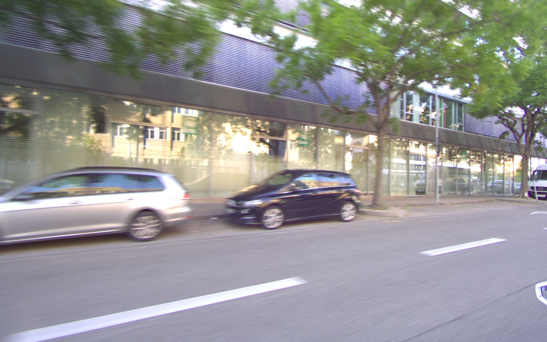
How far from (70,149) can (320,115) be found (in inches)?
349

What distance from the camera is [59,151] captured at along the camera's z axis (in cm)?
920

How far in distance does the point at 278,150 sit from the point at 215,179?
19.7 feet

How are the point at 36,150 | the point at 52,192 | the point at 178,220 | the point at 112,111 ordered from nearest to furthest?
1. the point at 52,192
2. the point at 178,220
3. the point at 36,150
4. the point at 112,111

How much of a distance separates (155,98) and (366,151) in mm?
11328

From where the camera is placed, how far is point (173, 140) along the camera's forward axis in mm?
16281

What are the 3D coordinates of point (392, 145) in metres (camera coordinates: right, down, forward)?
(7.51, -1.51, 17.86)

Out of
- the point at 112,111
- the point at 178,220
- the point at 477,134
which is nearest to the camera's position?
the point at 178,220

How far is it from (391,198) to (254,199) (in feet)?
33.8

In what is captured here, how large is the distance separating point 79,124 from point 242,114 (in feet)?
20.0

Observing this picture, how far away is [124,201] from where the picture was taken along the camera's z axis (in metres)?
5.74

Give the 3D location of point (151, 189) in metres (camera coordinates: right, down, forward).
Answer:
(-2.58, 0.38, 6.04)

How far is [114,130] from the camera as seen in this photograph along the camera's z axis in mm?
10163

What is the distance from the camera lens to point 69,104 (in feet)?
31.5

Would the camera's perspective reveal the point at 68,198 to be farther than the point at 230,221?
No

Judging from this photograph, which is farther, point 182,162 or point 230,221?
point 182,162

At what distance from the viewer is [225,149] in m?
12.2

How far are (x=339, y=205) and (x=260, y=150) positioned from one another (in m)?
10.9

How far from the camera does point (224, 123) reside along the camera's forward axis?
12283 mm

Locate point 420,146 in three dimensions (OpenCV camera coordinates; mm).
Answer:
(10795, -1723, 20828)

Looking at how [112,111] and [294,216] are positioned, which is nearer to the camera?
[294,216]

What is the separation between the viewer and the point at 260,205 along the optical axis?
287 inches

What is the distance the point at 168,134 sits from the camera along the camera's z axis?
16203mm
